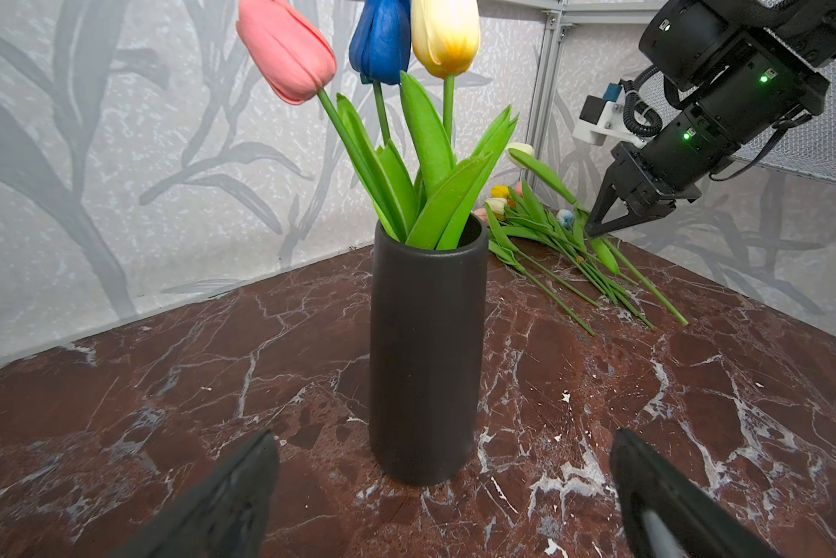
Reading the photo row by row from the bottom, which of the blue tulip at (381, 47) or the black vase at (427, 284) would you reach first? the black vase
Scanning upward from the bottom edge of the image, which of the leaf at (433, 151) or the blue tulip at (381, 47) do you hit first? the leaf
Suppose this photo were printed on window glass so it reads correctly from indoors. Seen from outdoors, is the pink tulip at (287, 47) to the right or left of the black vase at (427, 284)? right
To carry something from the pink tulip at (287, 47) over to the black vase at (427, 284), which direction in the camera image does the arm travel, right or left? right
